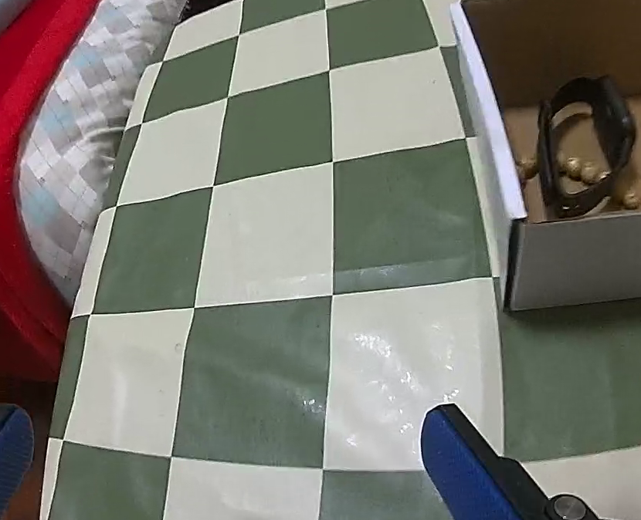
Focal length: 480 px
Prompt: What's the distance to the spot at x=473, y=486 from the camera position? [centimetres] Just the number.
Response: 8.6

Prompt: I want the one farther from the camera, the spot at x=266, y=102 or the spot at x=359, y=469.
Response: spot at x=266, y=102

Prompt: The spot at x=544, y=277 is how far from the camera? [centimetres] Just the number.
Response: 16.2

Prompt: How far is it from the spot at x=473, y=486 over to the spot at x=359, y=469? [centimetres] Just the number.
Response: 10.3

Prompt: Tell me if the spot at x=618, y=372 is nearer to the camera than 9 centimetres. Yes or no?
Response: No

